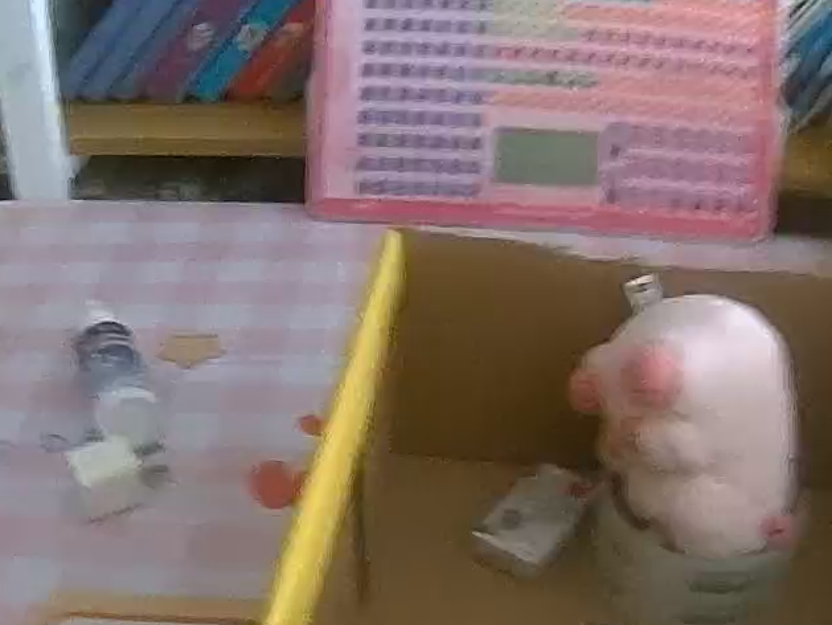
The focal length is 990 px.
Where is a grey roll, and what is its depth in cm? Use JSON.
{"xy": [689, 589], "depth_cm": 37.5}
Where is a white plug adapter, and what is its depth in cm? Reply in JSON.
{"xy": [103, 477], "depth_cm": 41.3}
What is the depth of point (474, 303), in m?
0.419
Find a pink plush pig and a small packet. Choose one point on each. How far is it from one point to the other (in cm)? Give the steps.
Pink plush pig: pixel (703, 424), depth ≈ 35.3 cm
Small packet: pixel (531, 523), depth ≈ 42.1 cm
Gap in the image plane ≈ 7.4 cm
Depth gap = 42.1 - 35.3 = 6.8 cm
Total distance = sqrt(gap in the image plane^2 + depth gap^2) = sqrt(7.4^2 + 6.8^2) = 10.0 cm
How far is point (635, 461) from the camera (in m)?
0.372
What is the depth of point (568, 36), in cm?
64.1
